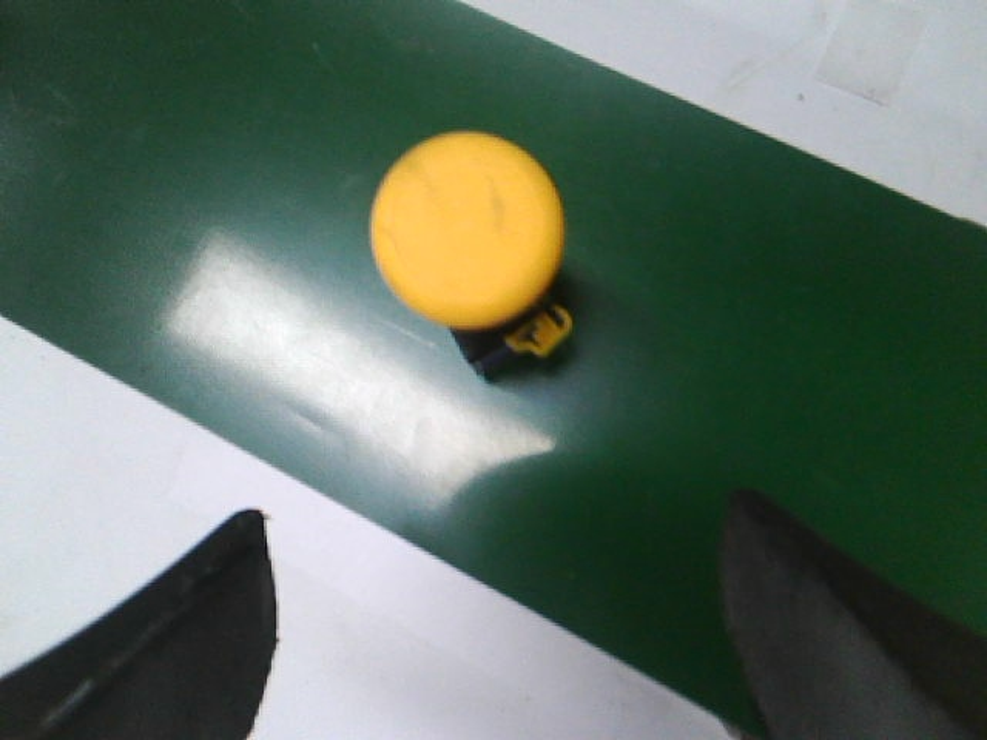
Horizontal and vertical move so the jaws point at the yellow button? Answer in a sentence.
Aiming the tool tip at the yellow button without moving forward requires 0.6 centimeters to the left and 4.4 centimeters up.
How far in front of the tool tip does the yellow button sit along the approach axis, ignoring sideways offset? Answer in a sentence.
For the fingertips to be even with the yellow button, the arm must advance 3.6 centimeters.
